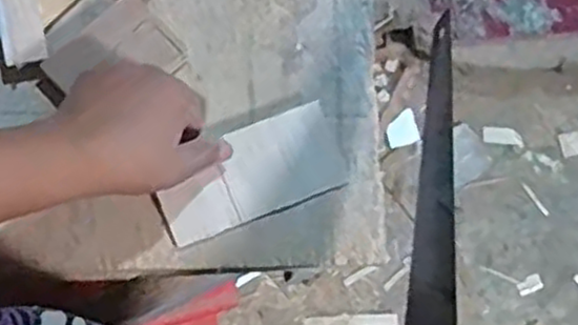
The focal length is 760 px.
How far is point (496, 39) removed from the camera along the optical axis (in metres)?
1.215

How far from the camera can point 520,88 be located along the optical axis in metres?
1.305

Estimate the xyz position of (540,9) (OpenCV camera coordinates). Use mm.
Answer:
(401, -243, 1230)

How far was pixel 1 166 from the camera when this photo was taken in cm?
41.2

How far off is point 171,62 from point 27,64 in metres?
0.102

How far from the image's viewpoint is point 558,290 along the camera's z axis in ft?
4.103

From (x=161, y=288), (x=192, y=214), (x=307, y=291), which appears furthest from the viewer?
(x=307, y=291)

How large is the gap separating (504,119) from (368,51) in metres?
0.773

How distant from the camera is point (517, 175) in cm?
129.1

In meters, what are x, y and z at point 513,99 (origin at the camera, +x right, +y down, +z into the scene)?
(0.381, -0.107, 1.305)

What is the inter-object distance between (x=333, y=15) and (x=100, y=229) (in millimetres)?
239

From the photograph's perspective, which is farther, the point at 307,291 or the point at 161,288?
the point at 307,291

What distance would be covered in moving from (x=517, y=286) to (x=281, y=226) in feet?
2.663

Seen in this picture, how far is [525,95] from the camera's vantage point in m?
1.305

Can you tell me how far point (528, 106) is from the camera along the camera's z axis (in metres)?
1.307

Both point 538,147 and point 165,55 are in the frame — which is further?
point 538,147

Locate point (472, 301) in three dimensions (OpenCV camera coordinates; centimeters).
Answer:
(29.4, 22.3, 121.8)

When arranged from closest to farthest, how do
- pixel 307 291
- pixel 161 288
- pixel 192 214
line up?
pixel 192 214
pixel 161 288
pixel 307 291

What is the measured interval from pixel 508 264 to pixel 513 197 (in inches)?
4.48

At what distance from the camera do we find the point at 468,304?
121.9 cm

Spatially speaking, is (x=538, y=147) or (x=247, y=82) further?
(x=538, y=147)

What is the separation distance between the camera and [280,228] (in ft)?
1.806

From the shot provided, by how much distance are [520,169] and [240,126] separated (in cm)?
84.7
